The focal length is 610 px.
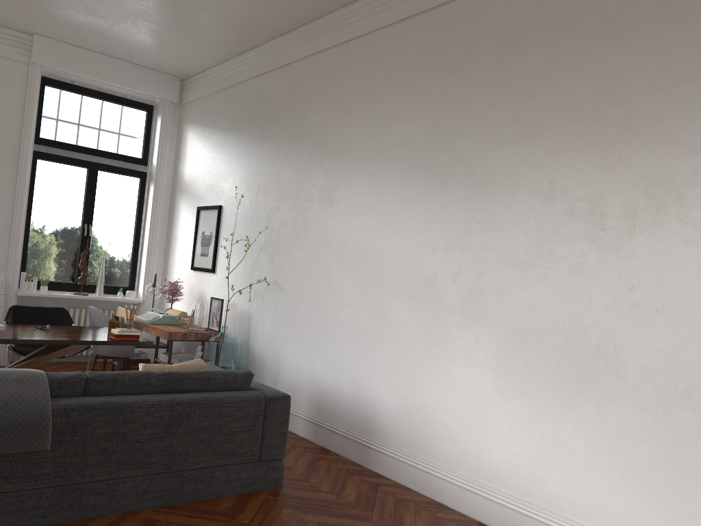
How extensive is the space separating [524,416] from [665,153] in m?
1.74

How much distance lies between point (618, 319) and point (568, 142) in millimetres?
1127

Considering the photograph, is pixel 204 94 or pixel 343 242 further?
pixel 204 94

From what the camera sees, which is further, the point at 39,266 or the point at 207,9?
the point at 39,266

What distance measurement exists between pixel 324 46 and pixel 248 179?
1.75m

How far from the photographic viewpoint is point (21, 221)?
7.35 metres

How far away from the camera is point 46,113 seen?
7.73 metres

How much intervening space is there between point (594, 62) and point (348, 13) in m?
2.69

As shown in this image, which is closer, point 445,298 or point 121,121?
point 445,298

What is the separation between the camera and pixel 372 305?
5.01 m

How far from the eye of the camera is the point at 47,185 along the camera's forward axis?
778 centimetres

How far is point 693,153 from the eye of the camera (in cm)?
315

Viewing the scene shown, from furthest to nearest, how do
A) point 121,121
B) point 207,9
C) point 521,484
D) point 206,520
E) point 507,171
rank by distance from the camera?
point 121,121 → point 207,9 → point 507,171 → point 521,484 → point 206,520

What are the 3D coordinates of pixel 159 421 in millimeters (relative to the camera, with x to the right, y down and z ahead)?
(-1138, 867, 3623)

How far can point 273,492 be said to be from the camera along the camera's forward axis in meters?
4.08

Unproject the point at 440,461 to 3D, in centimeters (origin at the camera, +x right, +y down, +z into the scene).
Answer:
(64, 131, 430)

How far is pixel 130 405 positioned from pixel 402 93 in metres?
3.15

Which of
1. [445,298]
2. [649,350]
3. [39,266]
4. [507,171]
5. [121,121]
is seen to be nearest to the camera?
[649,350]

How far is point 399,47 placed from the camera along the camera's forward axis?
5016 millimetres

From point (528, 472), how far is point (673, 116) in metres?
2.22

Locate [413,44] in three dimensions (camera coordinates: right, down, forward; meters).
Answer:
(0.51, -1.86, 4.88)

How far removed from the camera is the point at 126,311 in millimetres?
5437

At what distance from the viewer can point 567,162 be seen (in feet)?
12.2
